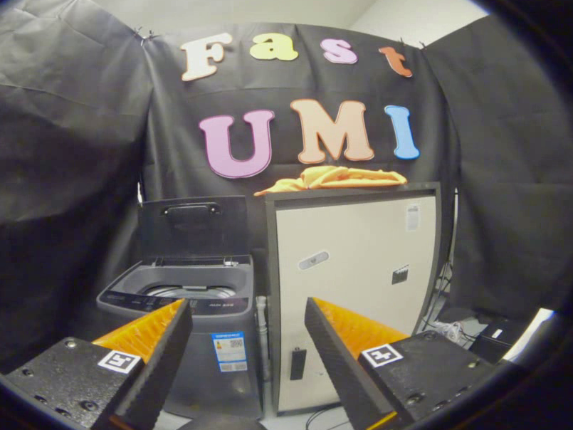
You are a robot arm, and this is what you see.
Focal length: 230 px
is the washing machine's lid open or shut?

it's open

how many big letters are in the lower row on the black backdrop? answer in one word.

three

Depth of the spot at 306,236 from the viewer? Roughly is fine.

366 mm

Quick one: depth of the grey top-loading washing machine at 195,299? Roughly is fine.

444 mm

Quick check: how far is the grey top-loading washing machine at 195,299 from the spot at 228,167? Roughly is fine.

588 mm

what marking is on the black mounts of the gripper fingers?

each one has a square black and white marker on it.

